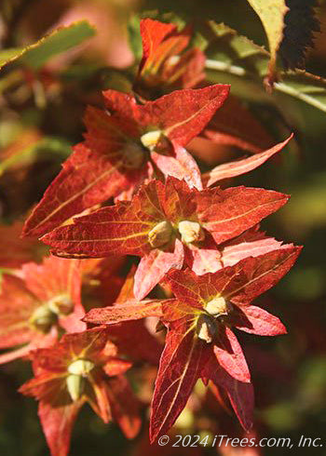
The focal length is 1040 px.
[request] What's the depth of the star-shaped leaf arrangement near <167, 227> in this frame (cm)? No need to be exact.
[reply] 18 cm.
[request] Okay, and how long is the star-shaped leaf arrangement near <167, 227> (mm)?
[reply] 41 mm.
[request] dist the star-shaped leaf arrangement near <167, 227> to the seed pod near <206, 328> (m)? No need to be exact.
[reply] 0.02 m.
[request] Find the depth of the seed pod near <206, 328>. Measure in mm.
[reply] 176 mm.
